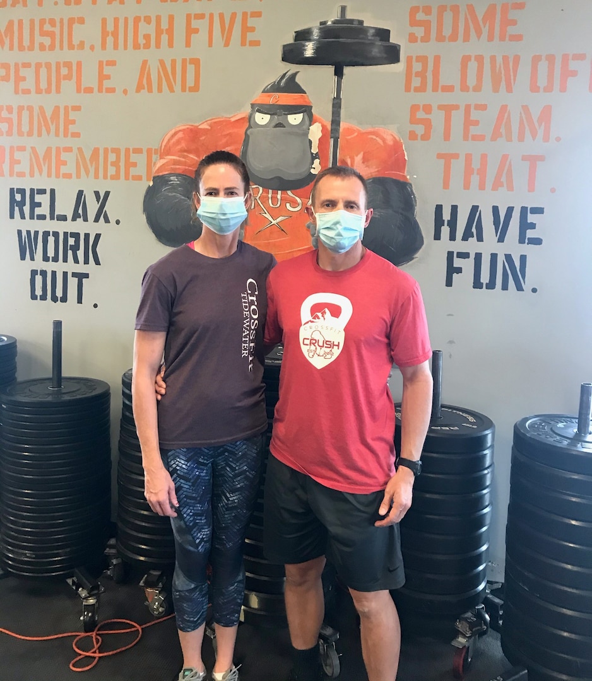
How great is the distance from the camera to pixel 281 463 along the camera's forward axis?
1.57 meters

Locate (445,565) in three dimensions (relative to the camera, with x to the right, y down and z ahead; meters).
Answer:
(0.50, 0.75, 1.86)

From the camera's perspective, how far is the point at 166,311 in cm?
148

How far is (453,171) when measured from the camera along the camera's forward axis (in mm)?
2121

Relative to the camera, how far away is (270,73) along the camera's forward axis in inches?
87.8

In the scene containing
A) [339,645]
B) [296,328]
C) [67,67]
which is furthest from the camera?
[67,67]

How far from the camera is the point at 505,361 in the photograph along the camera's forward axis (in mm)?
2160

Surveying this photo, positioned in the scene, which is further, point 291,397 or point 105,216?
point 105,216

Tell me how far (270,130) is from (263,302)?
3.25ft

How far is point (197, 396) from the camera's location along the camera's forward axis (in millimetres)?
1512

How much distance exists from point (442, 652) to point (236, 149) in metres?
2.04

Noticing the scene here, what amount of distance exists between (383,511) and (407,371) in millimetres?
368

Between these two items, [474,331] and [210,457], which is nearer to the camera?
[210,457]

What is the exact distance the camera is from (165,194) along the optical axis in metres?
2.38

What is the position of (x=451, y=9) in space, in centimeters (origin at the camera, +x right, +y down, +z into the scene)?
(57, -122, 206)

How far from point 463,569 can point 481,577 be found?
0.10 m

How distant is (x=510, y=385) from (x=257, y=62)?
163 centimetres

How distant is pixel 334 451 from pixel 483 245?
3.65 ft

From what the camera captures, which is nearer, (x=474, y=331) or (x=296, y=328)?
(x=296, y=328)

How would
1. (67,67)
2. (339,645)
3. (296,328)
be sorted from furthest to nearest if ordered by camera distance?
(67,67) > (339,645) > (296,328)

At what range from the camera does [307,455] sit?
1.50 meters

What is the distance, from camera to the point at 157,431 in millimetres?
1532

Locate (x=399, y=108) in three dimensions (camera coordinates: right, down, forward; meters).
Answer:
(0.40, -0.89, 2.14)
